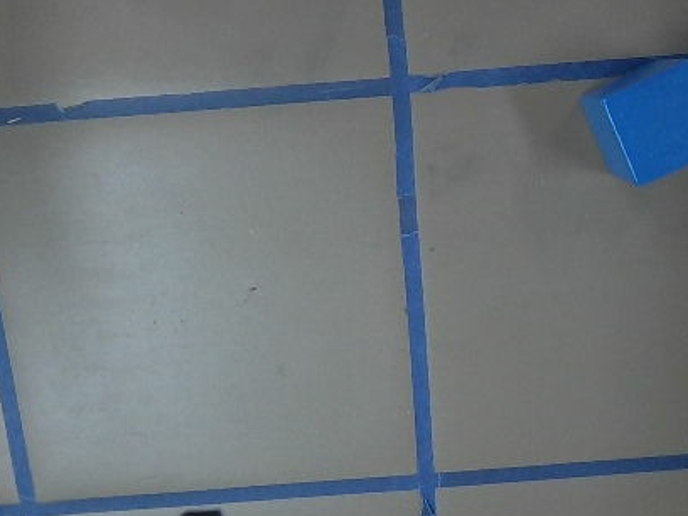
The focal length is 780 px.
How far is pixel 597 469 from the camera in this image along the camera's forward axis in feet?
1.55

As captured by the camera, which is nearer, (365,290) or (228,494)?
(365,290)

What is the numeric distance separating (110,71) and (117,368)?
0.17 m

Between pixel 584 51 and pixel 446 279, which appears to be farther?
pixel 446 279

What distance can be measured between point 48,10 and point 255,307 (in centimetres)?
19.9

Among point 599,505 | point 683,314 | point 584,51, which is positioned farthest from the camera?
point 599,505

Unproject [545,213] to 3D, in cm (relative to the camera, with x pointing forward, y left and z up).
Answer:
(43.9, -11.5, 2.6)

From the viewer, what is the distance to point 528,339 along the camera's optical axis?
1.499ft

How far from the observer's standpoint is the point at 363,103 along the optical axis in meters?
0.43

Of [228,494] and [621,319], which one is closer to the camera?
[621,319]

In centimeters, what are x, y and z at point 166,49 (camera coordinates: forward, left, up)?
(43.3, 9.7, 11.4)

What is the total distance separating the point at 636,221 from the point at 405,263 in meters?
0.14

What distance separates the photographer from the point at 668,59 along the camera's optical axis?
41.5cm

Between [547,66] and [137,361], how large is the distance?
29.3 cm

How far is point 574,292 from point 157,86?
264 mm

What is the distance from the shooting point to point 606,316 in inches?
17.74

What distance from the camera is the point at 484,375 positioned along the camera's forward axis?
18.26 inches

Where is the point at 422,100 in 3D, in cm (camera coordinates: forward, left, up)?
(43.0, -4.4, 8.8)

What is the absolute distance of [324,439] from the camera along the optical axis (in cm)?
48.0

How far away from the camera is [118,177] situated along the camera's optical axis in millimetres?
451

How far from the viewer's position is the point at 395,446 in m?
0.48

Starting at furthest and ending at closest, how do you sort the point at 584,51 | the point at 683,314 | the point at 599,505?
the point at 599,505 → the point at 683,314 → the point at 584,51

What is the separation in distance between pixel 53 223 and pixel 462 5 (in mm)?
262
